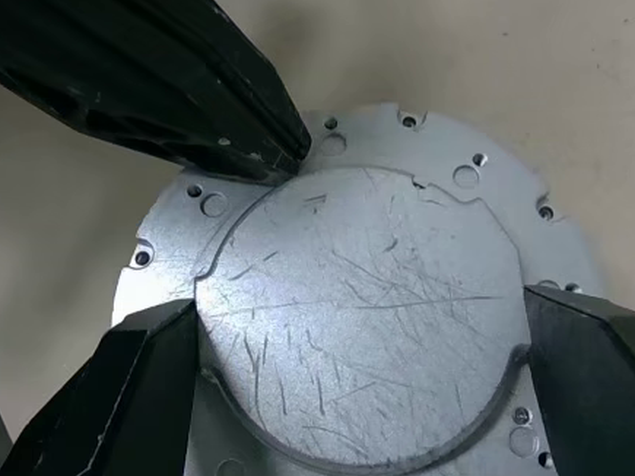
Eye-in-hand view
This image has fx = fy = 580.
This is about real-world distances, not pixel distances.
How far apart, point to point, are the spot at pixel (387,132) and the spot at pixel (365,222)? Reply in plain English.

Somewhere around 0.019 m.

The spot at pixel (536,202) — depth? Reply in plain English.

About 0.109 m.

Checking: how far is the spot at pixel (364,447) from my camera right now? Reply in plain English.

It's about 0.094 m away.

Along the viewing direction, how far away is the spot at pixel (146,70)? Reply in plain English.

Depth: 0.087 m.

What distance is there between the spot at pixel (146,70) and the spot at pixel (497,238)? Reply in plain English.

They're about 0.066 m apart.

Guess how far the spot at pixel (416,275) is from the lens. Reply in plain English.

That's 0.101 m.

